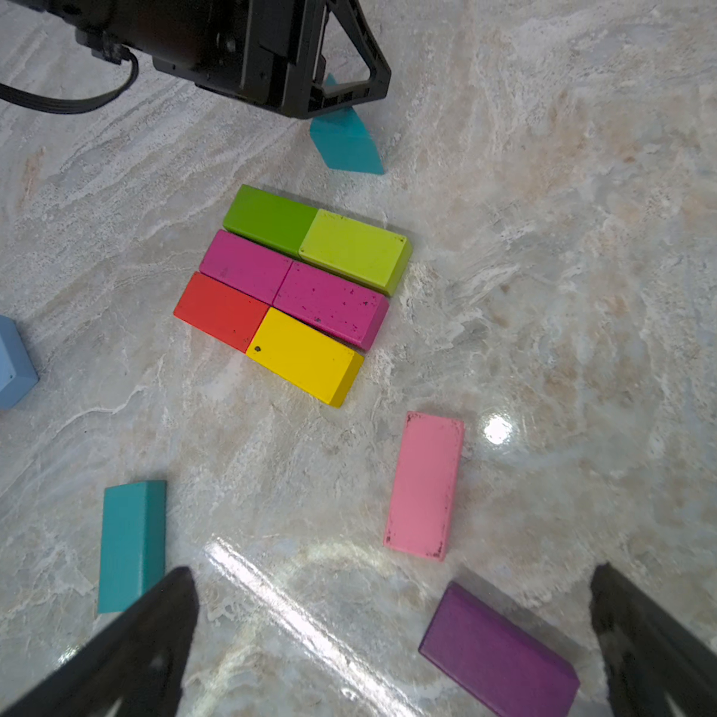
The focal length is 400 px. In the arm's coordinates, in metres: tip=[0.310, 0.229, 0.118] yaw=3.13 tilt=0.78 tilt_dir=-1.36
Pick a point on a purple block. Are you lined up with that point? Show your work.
Purple block: at (496, 659)
Where the gripper would land, going straight down: (445, 541)
Offset right in the picture: about 0.020 m
Offset up in the picture: about -0.043 m
Picture right, in the arm's axes = (cos(yaw), sin(yaw)) = (cos(3.13), sin(3.13)) = (-1.000, 0.012)
Picture up, in the arm's axes = (-sin(yaw), cos(yaw)) = (-0.012, -1.000)
Move = offset right * picture right + offset up * picture up = 0.020 * (-1.000, 0.012) + (-0.043) * (-0.012, -1.000) = (-0.019, 0.043) m
New position = tip + move = (0.310, 0.229) + (-0.019, 0.043) = (0.291, 0.272) m
Length of the move = sqrt((-0.019)^2 + 0.043^2) = 0.047 m
Lined up (within 0.02 m)? 0.047 >= 0.02, so no
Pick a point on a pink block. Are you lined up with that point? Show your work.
Pink block: at (425, 484)
Where the gripper would land, going straight down: (445, 541)
Offset right in the picture: about -0.008 m
Offset up in the picture: about 0.023 m
Picture right, in the arm's axes = (cos(yaw), sin(yaw)) = (cos(3.13), sin(3.13)) = (-1.000, 0.012)
Picture up, in the arm's axes = (-sin(yaw), cos(yaw)) = (-0.012, -1.000)
Move = offset right * picture right + offset up * picture up = -0.008 * (-1.000, 0.012) + 0.023 * (-0.012, -1.000) = (0.008, -0.023) m
New position = tip + move = (0.310, 0.229) + (0.008, -0.023) = (0.318, 0.206) m
Length of the move = sqrt(0.008^2 + (-0.023)^2) = 0.024 m
Lined up (within 0.02 m)? 0.024 >= 0.02, so no
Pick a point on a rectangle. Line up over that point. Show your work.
Rectangle: at (297, 291)
Where the gripper would land, going straight down: (445, 541)
Offset right in the picture: about -0.081 m
Offset up in the picture: about 0.121 m
Picture right, in the arm's axes = (cos(yaw), sin(yaw)) = (cos(3.13), sin(3.13)) = (-1.000, 0.012)
Picture up, in the arm's axes = (-sin(yaw), cos(yaw)) = (-0.012, -1.000)
Move = offset right * picture right + offset up * picture up = -0.081 * (-1.000, 0.012) + 0.121 * (-0.012, -1.000) = (0.080, -0.122) m
New position = tip + move = (0.310, 0.229) + (0.080, -0.122) = (0.390, 0.107) m
Length of the move = sqrt(0.080^2 + (-0.122)^2) = 0.146 m
Lined up before moving (within 0.02 m)? 0.146 >= 0.02, so no
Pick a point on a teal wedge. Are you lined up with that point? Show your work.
Teal wedge: at (348, 145)
Where the gripper would land, going straight down: (445, 541)
Offset right in the picture: about -0.051 m
Offset up in the picture: about 0.205 m
Picture right, in the arm's axes = (cos(yaw), sin(yaw)) = (cos(3.13), sin(3.13)) = (-1.000, 0.012)
Picture up, in the arm's axes = (-sin(yaw), cos(yaw)) = (-0.012, -1.000)
Move = offset right * picture right + offset up * picture up = -0.051 * (-1.000, 0.012) + 0.205 * (-0.012, -1.000) = (0.049, -0.206) m
New position = tip + move = (0.310, 0.229) + (0.049, -0.206) = (0.359, 0.023) m
Length of the move = sqrt(0.049^2 + (-0.206)^2) = 0.212 m
Lined up (within 0.02 m)? 0.212 >= 0.02, so no
